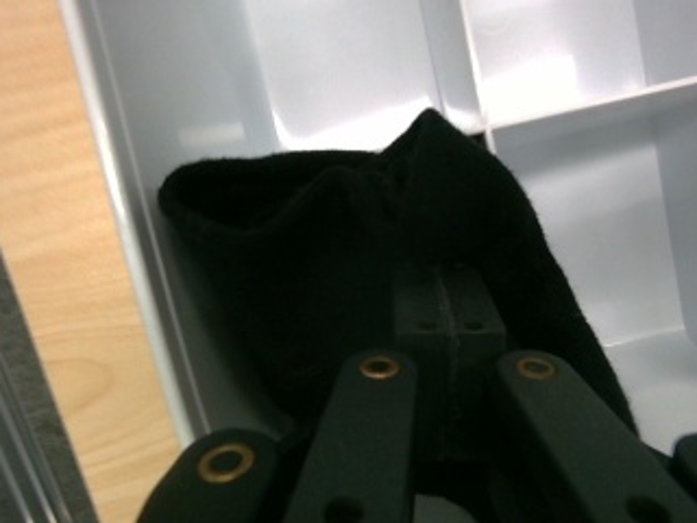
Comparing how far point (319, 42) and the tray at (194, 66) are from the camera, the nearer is the tray at (194, 66).
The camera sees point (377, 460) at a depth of 5.4 centimeters.
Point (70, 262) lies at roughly 16.4 centimeters from the camera.
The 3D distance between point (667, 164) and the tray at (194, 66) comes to 13.3 centimeters.
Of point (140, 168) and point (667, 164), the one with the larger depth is point (667, 164).
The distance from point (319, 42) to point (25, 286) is 12.7 centimeters.
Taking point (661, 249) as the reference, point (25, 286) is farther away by 2.5 centimeters.
